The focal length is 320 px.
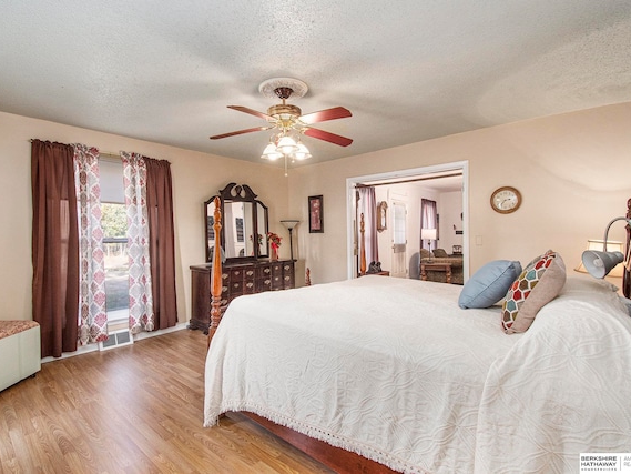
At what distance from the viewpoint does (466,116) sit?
10.8 ft

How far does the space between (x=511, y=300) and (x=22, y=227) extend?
4.18 metres

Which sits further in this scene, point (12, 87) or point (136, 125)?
point (136, 125)

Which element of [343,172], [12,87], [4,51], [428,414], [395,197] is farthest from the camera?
[395,197]

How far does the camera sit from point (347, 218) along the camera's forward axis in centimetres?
502

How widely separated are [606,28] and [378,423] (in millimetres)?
2533

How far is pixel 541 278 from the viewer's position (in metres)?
1.53

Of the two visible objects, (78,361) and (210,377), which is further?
(78,361)

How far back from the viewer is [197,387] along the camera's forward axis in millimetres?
2645

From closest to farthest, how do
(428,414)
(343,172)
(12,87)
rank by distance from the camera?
1. (428,414)
2. (12,87)
3. (343,172)

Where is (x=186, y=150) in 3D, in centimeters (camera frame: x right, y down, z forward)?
(-180, -121, 437)

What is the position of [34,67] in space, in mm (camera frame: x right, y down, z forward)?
(-1945, -1175, 2131)

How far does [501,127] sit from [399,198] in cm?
390

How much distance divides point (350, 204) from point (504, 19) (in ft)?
10.9

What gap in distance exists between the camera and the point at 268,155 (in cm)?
263

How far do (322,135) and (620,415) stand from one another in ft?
7.65

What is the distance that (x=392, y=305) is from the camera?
85.6 inches

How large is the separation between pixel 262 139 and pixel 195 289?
2.21 meters

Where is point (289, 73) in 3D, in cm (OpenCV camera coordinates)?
(-19, -118, 229)

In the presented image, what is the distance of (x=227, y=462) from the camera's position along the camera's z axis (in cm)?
178

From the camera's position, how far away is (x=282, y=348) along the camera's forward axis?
183cm

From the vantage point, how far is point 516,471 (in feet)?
3.48

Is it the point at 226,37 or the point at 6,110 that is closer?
the point at 226,37
